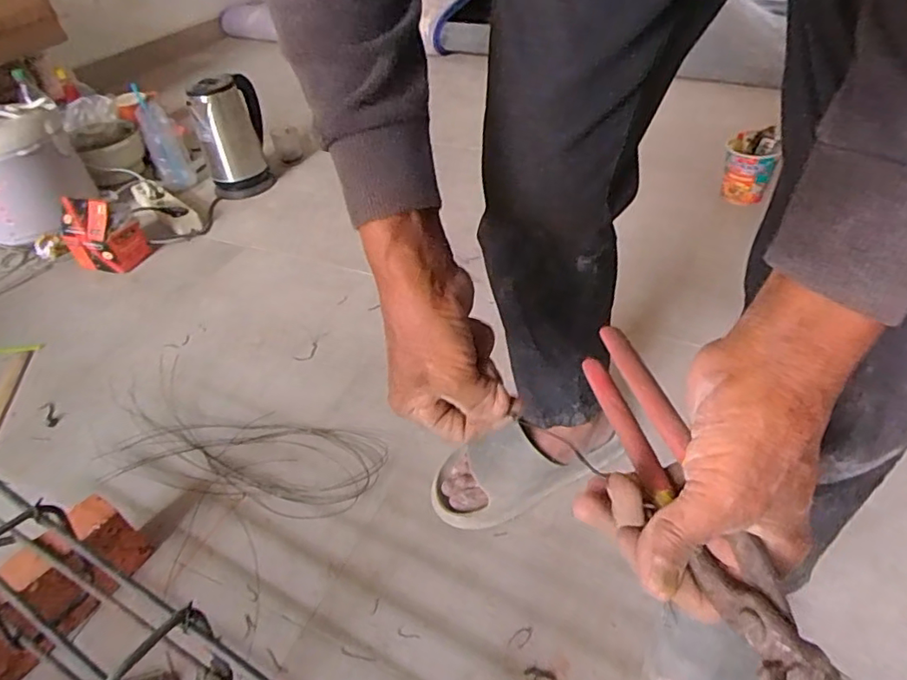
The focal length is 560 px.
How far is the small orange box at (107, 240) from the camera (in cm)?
117.0
